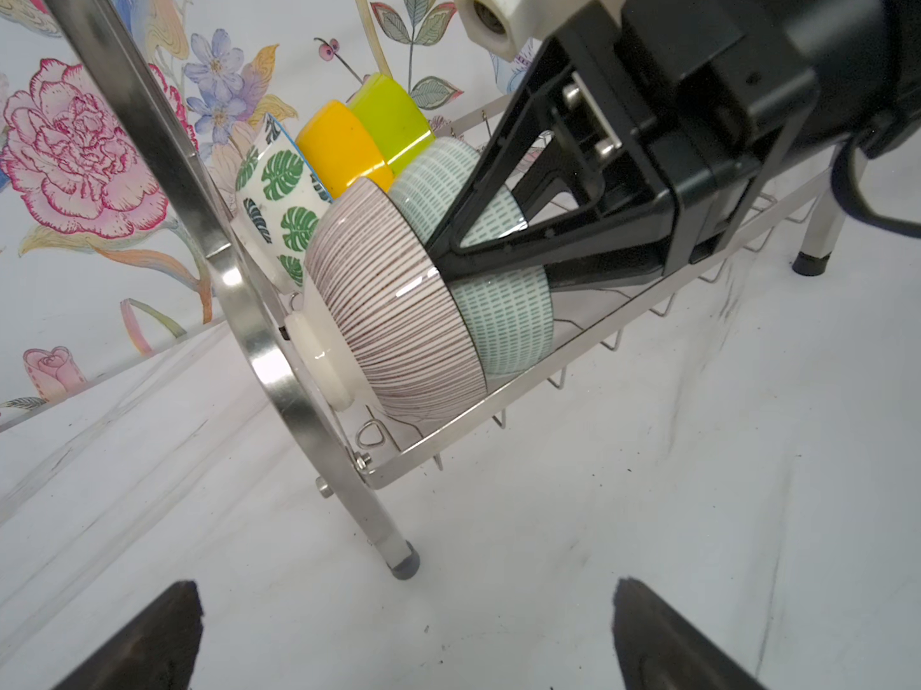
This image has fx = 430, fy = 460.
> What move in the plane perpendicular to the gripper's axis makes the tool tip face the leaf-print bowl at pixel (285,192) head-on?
Left: 0.063 meters, then up: 0.062 meters
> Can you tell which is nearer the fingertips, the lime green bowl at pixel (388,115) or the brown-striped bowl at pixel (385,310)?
The brown-striped bowl
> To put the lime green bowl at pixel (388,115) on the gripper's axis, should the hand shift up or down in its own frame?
Up
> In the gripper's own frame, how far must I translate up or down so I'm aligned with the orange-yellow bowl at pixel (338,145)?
Up: 0.083 meters
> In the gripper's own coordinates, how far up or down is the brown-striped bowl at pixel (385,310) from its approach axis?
Up: 0.035 meters
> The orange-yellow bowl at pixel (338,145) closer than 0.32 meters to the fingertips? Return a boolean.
True
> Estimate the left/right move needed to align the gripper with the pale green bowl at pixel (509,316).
Right: 0.040 meters
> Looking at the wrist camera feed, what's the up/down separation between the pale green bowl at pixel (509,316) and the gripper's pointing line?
Up: 0.031 meters
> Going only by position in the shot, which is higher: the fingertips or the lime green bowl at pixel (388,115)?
The lime green bowl at pixel (388,115)
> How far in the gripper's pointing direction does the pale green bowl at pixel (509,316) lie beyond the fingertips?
Roughly 0.090 meters
